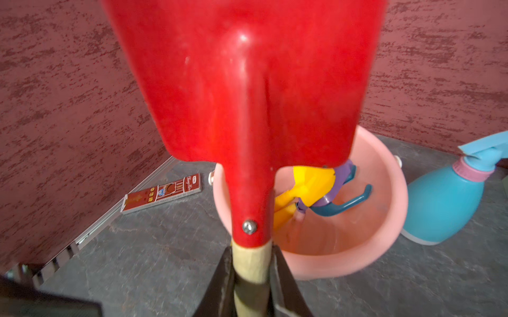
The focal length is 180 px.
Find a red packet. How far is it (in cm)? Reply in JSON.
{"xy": [159, 194], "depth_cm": 43.4}
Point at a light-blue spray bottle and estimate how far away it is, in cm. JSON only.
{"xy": [445, 193], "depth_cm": 24.0}
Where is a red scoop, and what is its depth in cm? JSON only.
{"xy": [251, 73], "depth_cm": 5.4}
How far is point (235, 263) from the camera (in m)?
0.073
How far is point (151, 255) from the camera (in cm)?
35.7
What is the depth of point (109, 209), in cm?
48.0
